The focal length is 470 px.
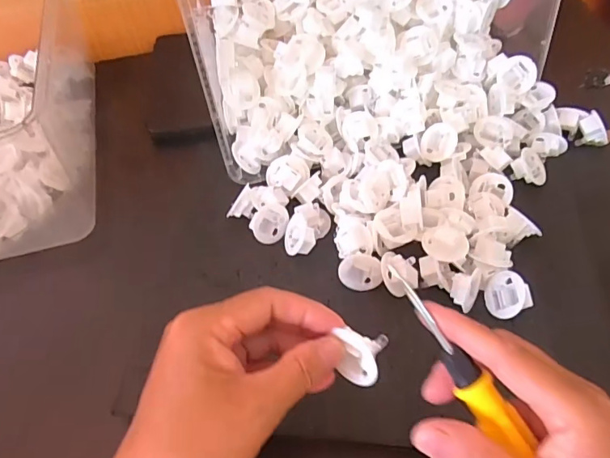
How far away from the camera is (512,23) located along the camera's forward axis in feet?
1.81

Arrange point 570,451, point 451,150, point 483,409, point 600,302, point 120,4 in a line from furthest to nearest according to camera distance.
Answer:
point 120,4 > point 451,150 > point 600,302 > point 483,409 > point 570,451

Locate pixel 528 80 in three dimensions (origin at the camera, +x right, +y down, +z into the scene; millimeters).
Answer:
(202, -134, 425)

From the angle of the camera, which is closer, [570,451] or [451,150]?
[570,451]

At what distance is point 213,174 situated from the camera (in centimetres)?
43.4

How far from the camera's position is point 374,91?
17.00 inches

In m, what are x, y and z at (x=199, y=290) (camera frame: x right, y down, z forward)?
(-0.082, 0.048, 0.367)

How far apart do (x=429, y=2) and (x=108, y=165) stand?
0.35 meters

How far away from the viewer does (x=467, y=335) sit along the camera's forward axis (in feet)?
0.73

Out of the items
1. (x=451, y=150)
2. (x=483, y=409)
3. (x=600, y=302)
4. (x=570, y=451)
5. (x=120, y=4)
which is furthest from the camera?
(x=120, y=4)

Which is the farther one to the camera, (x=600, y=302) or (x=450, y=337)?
(x=600, y=302)

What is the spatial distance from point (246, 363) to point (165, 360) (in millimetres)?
52

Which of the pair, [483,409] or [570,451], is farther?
[483,409]

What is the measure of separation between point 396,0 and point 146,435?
1.309 feet

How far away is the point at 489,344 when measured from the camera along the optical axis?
21.6 centimetres

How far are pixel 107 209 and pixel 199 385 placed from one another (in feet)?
0.92

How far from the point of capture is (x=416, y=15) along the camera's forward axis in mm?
439

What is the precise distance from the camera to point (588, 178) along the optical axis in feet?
1.37

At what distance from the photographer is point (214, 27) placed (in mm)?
452

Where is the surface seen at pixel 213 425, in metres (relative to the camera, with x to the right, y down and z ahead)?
(-0.040, 0.086, 0.207)

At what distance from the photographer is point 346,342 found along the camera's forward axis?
243 millimetres

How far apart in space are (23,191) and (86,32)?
219 mm

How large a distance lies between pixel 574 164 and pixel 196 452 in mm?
400
